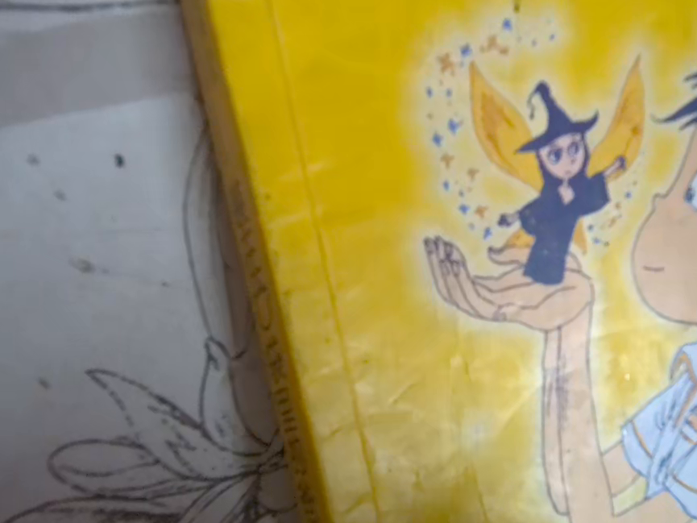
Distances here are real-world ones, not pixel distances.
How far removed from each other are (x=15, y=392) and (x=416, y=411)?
0.184ft

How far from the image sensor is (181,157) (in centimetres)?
9.1

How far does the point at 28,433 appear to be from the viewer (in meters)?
0.084

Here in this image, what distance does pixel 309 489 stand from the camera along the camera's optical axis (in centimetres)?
8.4

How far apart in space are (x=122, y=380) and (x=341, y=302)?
0.114 ft

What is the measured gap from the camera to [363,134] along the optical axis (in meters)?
0.081

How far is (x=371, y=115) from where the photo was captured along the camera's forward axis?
0.081 metres

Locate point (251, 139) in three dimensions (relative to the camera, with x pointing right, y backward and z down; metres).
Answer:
(-0.012, -0.078, -0.015)

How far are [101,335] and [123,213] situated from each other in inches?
0.67

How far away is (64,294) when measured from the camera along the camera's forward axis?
0.086 metres

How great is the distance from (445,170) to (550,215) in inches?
0.77

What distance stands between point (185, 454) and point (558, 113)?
0.258 feet

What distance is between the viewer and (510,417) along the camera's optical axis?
88mm

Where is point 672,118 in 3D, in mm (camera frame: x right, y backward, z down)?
(57, -89, -24)

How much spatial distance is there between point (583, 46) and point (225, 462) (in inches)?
3.40

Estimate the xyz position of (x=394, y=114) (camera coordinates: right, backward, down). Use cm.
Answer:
(0.7, -8.2, -2.0)

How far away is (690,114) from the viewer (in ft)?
0.293

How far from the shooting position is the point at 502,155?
85mm
